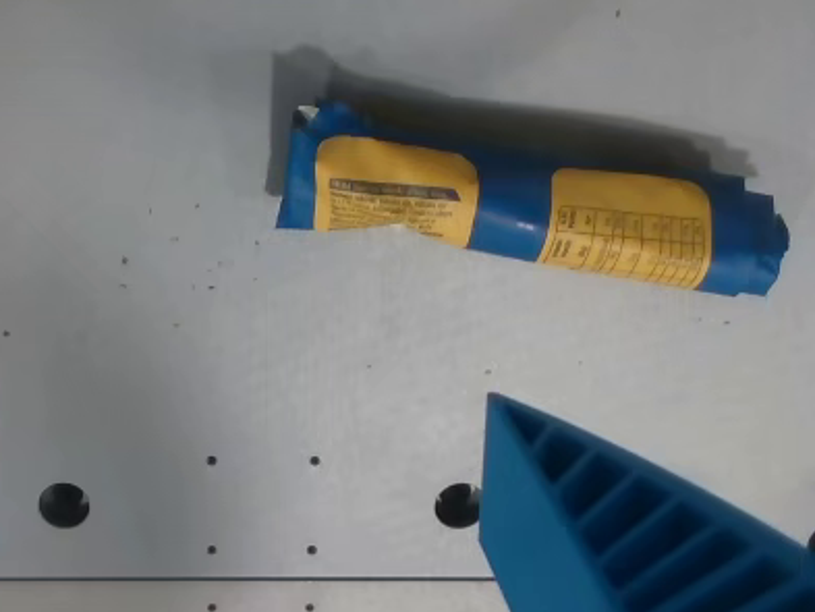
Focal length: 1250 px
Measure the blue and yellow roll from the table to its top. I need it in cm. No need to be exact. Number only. 3
